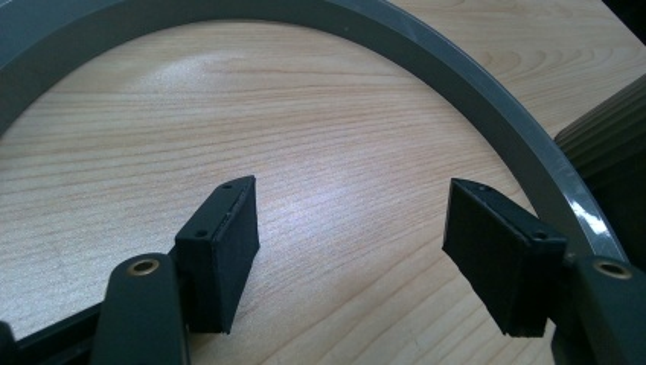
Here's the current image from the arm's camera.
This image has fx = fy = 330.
Checking: how far is the spot at pixel (x=67, y=203) from my camera right now (inches)? Answer: 3.6
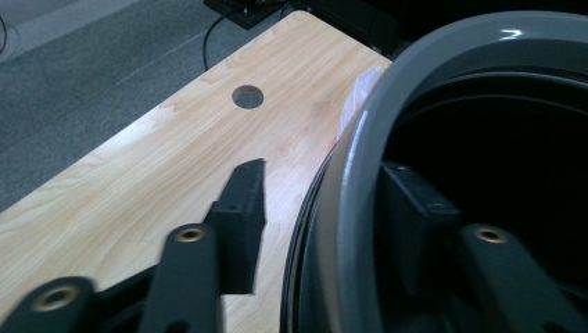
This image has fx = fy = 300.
Checking: how far is the spot at pixel (x=174, y=222) from my camera right now (inches)? Answer: 14.2
